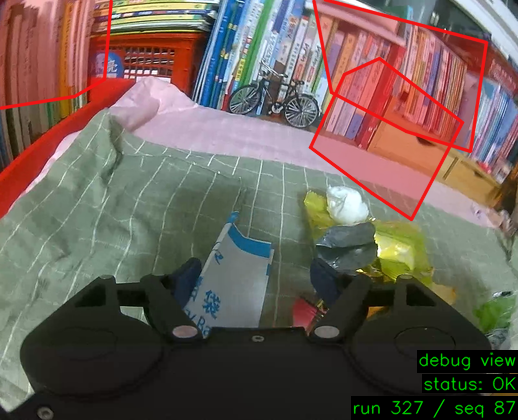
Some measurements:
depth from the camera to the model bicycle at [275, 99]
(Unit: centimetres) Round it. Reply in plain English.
Looks like 42 cm.
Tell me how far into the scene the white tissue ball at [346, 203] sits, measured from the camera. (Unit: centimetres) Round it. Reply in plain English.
Looks like 21 cm.
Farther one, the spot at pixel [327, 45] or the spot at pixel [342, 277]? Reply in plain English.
The spot at pixel [327, 45], it's more distant.
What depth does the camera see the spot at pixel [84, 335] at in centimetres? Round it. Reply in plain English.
About 5 cm.
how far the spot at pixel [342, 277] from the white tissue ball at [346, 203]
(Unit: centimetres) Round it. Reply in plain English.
Roughly 12 cm.
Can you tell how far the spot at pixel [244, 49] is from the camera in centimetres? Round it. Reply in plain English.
The depth is 35 cm.
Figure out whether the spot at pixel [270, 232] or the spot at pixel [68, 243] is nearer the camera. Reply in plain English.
Going with the spot at pixel [68, 243].
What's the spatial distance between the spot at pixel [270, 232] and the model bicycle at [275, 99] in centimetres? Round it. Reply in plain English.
Approximately 30 cm.
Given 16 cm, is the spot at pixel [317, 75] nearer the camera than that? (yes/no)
No.
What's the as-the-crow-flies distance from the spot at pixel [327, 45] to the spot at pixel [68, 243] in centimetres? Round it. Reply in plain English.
Roughly 47 cm.
